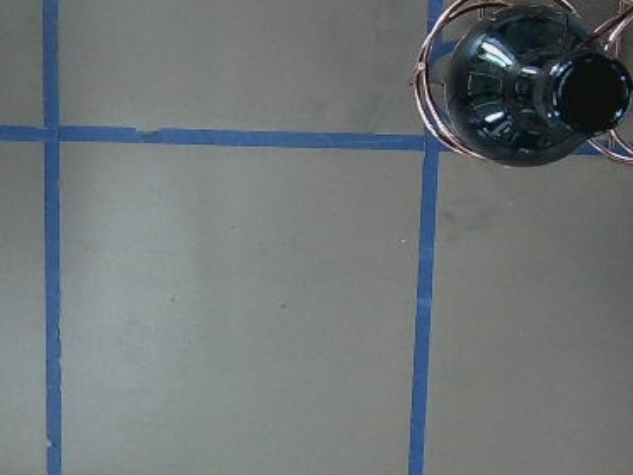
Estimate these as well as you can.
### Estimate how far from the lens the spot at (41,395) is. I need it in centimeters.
The camera is separated from the spot at (41,395) by 54.3cm.

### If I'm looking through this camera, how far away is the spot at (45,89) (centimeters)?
The camera is separated from the spot at (45,89) by 51.3cm.

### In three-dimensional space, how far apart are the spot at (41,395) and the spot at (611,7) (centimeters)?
The vector from the spot at (41,395) to the spot at (611,7) has a length of 45.1cm.

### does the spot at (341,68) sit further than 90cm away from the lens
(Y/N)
N

